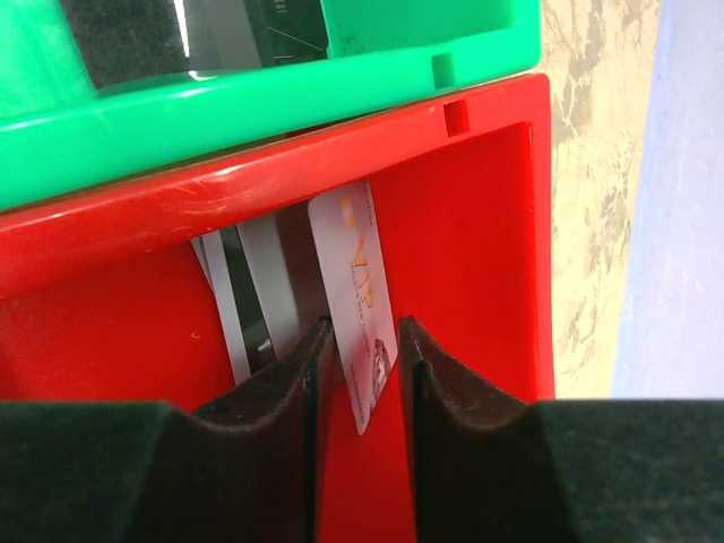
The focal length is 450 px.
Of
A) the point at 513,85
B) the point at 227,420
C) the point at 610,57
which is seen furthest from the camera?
the point at 610,57

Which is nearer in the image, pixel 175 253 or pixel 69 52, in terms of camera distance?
pixel 69 52

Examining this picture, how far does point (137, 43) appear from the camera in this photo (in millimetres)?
119

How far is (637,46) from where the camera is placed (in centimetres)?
28.2

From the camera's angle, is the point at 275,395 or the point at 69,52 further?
the point at 69,52

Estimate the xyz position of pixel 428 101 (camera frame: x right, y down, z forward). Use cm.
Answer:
(1.2, -3.6, 9.1)

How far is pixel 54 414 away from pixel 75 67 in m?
0.115

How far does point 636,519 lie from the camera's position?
2.9cm

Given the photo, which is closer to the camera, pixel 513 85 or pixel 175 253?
pixel 513 85

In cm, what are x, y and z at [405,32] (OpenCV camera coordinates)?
(1.0, -6.8, 12.2)

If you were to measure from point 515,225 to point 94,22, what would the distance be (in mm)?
122

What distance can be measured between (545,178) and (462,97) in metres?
0.037

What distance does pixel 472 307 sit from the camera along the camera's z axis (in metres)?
0.148

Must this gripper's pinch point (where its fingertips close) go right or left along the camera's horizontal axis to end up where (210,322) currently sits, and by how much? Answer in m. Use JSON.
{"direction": "left", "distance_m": 0.053}

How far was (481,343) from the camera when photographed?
153 millimetres

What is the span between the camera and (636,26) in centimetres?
27.6

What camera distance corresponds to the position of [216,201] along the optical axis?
0.220 ft

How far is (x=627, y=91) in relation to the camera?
28.6 cm

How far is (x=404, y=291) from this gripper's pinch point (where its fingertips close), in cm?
2.9

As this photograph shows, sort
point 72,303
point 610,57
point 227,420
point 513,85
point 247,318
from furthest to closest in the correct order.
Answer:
point 610,57 > point 247,318 > point 72,303 > point 513,85 > point 227,420

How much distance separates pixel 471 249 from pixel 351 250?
42mm

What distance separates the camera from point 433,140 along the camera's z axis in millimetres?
90

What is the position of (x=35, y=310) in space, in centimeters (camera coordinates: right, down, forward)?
(-9.1, 0.9, 12.0)

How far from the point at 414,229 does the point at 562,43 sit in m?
0.164

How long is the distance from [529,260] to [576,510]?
9.8cm

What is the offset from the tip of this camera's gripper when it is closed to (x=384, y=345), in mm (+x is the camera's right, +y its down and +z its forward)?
(7, 11, 28)

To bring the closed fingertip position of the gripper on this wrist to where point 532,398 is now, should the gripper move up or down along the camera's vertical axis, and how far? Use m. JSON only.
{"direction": "down", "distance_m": 0.024}
